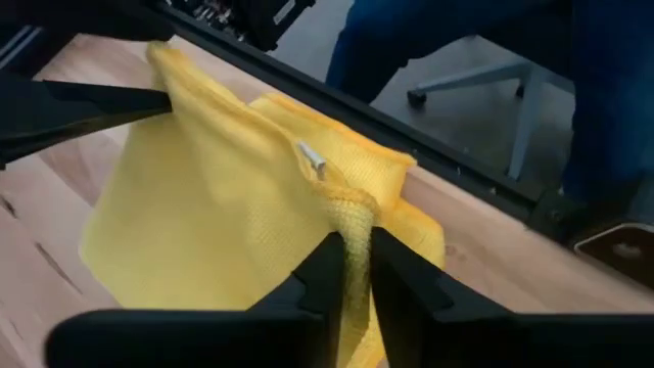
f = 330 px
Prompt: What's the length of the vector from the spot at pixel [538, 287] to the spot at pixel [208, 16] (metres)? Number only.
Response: 0.416

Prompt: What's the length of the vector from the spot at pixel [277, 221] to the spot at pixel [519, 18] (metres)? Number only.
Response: 0.667

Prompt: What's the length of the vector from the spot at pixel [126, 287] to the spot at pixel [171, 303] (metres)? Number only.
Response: 0.033

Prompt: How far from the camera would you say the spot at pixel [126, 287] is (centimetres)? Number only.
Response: 18.2

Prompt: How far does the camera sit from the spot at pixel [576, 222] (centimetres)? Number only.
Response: 15.2

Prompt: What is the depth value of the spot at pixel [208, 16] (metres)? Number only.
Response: 0.386

